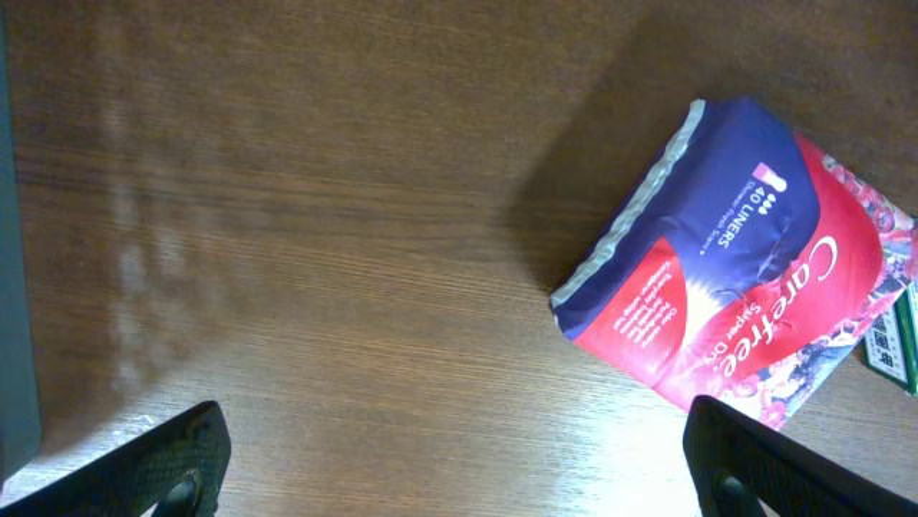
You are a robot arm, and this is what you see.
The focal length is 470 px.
The approach-axis offset between the TCP and the small dark green packet located at <891, 339> is 133 millimetres.
Compared with the fingertips, the small dark green packet located at <891, 339> sits off to the side by 232 millimetres right.
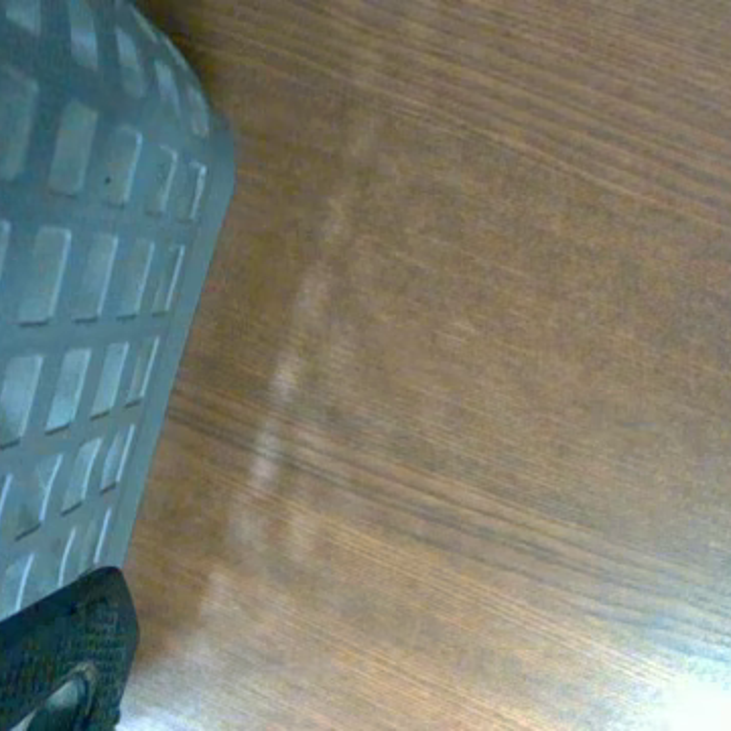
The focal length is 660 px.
The approach-axis offset between the TCP and the grey basket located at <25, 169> is 94 millimetres.
Compared with the fingertips, the grey basket sits off to the side by 107 millimetres left.
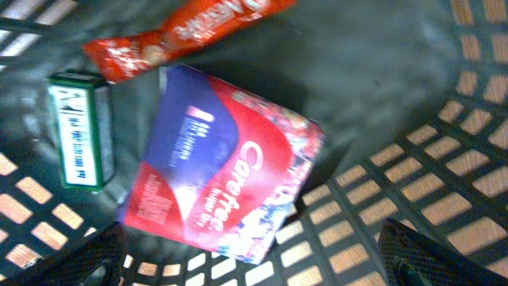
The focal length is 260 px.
The approach-axis offset between the TCP and the small dark green packet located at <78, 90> is 116 millimetres.
Compared with the fingertips, the small dark green packet sits off to the side by 130 millimetres left.
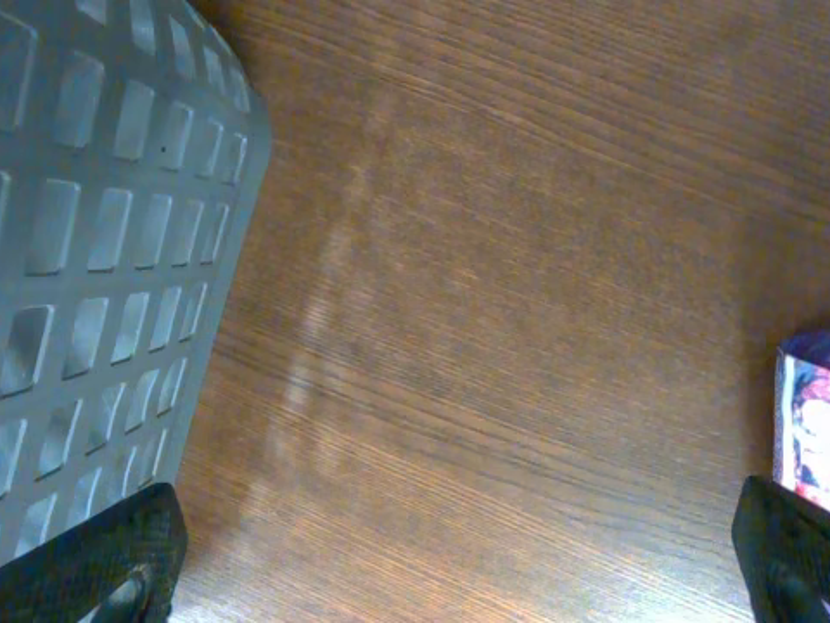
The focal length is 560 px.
The approach-axis offset between the TCP and the grey basket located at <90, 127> is 94 millimetres.
Compared with the fingertips, the grey basket sits off to the side by 105 millimetres left.
